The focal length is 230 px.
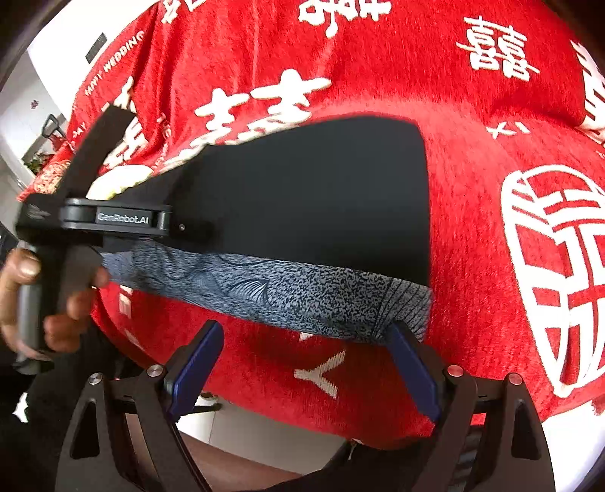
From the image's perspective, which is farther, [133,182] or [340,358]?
[133,182]

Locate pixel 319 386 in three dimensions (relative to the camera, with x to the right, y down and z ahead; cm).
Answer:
(1.0, 9.0, 14.6)

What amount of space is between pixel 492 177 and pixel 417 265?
0.548ft

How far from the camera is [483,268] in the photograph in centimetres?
13.5

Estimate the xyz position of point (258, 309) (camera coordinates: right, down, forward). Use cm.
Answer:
(-2.9, 3.2, 14.3)

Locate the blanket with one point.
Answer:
(492,114)

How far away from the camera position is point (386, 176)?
152mm

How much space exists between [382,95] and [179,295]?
44.5cm

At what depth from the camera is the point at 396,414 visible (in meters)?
0.121

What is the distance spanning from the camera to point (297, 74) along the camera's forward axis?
36.1cm

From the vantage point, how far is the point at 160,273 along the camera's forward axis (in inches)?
7.24

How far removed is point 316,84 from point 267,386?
47.9 centimetres

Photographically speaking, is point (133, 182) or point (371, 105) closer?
point (371, 105)

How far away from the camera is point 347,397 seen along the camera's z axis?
0.449 ft

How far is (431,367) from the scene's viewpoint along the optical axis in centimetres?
7.2

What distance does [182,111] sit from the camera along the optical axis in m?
0.489

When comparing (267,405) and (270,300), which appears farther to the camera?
(267,405)

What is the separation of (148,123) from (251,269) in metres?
0.764
